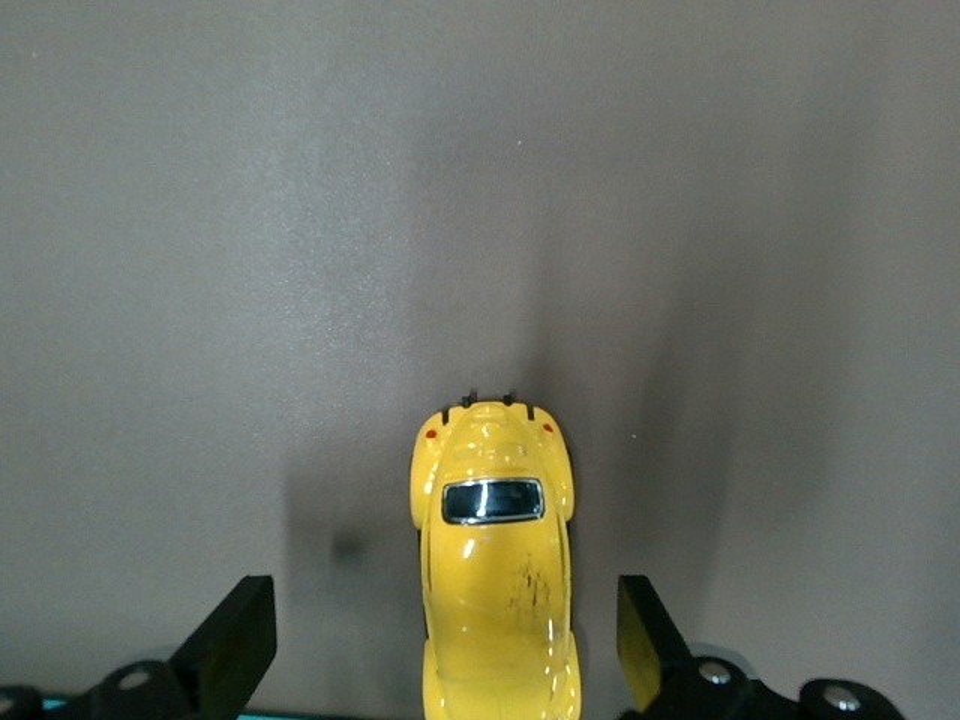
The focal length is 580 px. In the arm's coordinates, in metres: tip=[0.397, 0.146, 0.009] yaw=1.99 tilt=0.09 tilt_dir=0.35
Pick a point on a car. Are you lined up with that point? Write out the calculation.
Car: at (495, 576)
Going straight down, the gripper lands at: (448, 586)
Error right in the image: about 0.014 m
Error up in the image: about 0.015 m
Image right, in the arm's axes = (cos(yaw), sin(yaw)) = (cos(1.99), sin(1.99)) = (-0.407, 0.913)
Image up, in the arm's axes = (-sin(yaw), cos(yaw)) = (-0.913, -0.407)
Move = error right * image right + error up * image up = 0.014 * (-0.407, 0.913) + 0.015 * (-0.913, -0.407) = (-0.019, 0.007) m
New position = tip + move = (0.397, 0.146) + (-0.019, 0.007) = (0.378, 0.153) m
Length of the move = sqrt((-0.019)^2 + 0.007^2) = 0.02025 m
Lined up (within 0.02 m)? 0.02025 >= 0.02, so no
